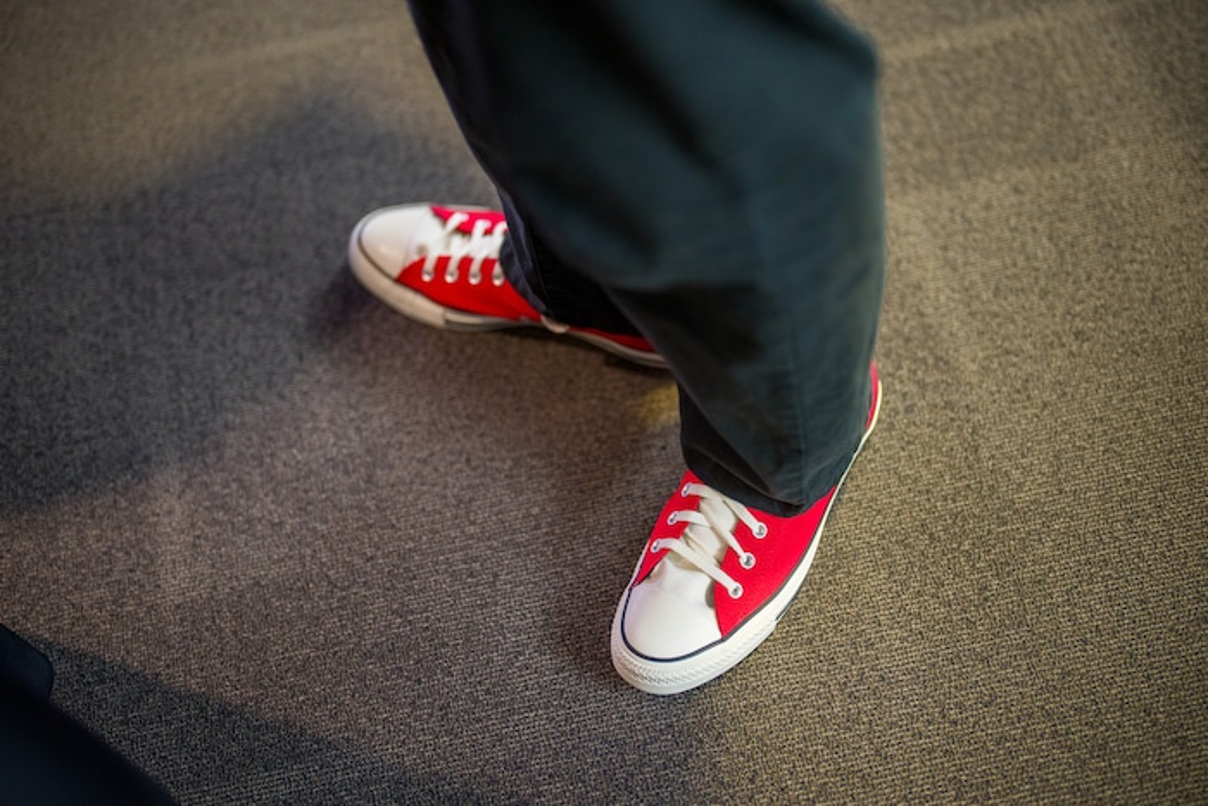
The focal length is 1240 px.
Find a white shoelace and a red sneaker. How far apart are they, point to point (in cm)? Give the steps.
White shoelace: pixel (711, 535), depth ≈ 81.1 cm
Red sneaker: pixel (711, 582), depth ≈ 81.1 cm
Difference across the image ≈ 3.0 cm
Depth difference = 81.1 - 81.1 = 0.0 cm
Straight-line distance = √(difference across the image² + depth difference²) = √(3.0² + 0.0²) = 3.0 cm
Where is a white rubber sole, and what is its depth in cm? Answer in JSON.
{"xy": [459, 318], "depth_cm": 94.8}
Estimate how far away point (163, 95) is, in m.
1.103
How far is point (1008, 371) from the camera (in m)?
0.892
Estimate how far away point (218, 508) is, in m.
0.902
